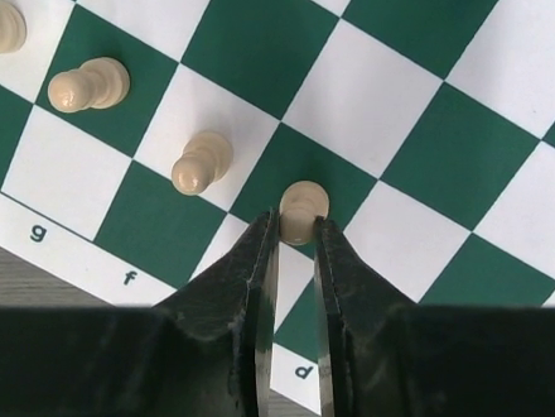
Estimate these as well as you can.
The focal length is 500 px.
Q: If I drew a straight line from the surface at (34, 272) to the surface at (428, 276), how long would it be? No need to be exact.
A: The straight-line distance between the surface at (34, 272) and the surface at (428, 276) is 6 inches.
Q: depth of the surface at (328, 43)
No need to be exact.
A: Relative to the camera, the surface at (328, 43) sits at a depth of 6 inches.
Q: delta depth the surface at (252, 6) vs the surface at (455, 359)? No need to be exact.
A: Relative to the camera, the surface at (252, 6) is deeper than the surface at (455, 359) by 4 inches.
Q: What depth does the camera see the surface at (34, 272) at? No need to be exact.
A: The z-distance from the camera to the surface at (34, 272) is 7 inches.
